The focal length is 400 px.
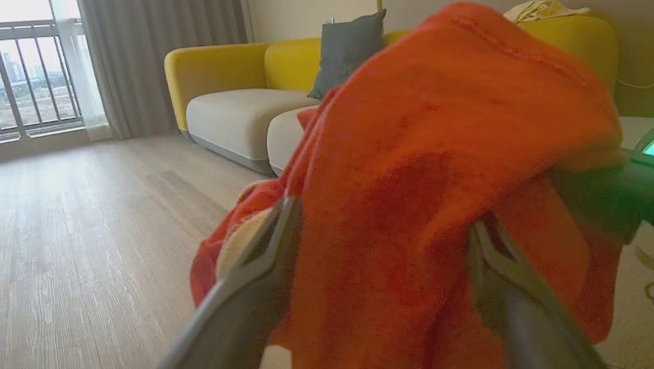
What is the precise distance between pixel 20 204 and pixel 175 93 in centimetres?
105.7

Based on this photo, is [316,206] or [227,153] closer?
[316,206]

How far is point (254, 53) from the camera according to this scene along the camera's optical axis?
2.80 m

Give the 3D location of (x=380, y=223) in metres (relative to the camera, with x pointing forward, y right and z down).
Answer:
(0.111, 0.015, 0.011)

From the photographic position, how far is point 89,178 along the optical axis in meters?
2.36

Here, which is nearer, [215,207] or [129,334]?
[129,334]

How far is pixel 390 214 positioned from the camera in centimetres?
11.0

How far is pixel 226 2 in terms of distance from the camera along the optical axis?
11.199 ft

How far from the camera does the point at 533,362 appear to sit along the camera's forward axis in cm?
6.4

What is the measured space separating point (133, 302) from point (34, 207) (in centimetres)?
118.5

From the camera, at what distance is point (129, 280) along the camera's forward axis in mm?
1297

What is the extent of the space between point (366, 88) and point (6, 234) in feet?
6.83

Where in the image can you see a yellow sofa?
(230,83)

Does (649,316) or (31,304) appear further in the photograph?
(31,304)

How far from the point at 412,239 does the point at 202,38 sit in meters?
3.65

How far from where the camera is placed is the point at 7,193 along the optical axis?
2.28 m

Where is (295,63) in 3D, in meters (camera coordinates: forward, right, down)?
(2.484, -0.193, -0.741)

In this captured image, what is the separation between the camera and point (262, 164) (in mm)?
1954
